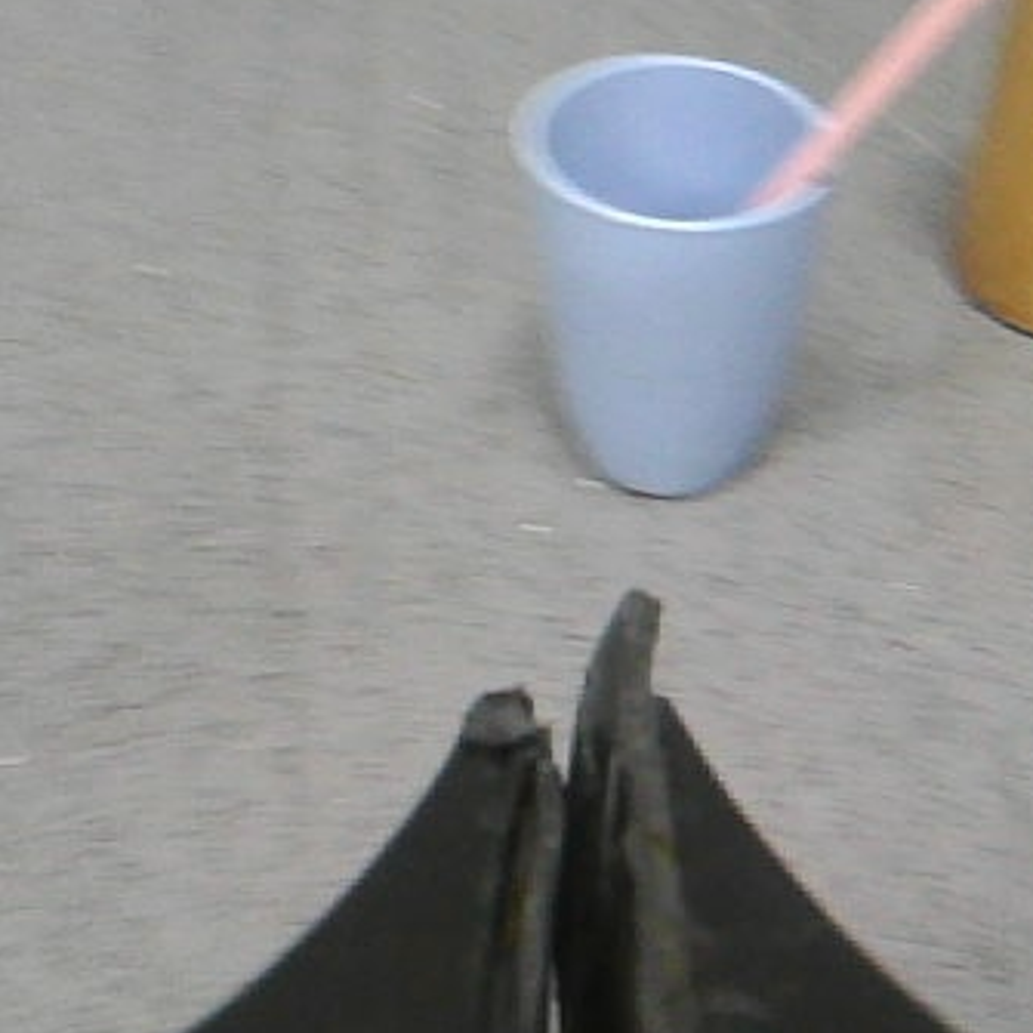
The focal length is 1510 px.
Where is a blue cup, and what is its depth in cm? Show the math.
Pixel: (642, 149)
Opposite edges: (660, 57), (694, 490)
Size in the image = √((694 − 660)² + (490 − 57)²) = 434 px
Physical size ≈ 12.0 cm
Distance from the camera = focal length × physical size / size in the image = 1510 × 12.0 / 434 = 41.8 cm
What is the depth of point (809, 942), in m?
0.08
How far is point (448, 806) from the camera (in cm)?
10.1
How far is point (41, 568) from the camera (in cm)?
41.7
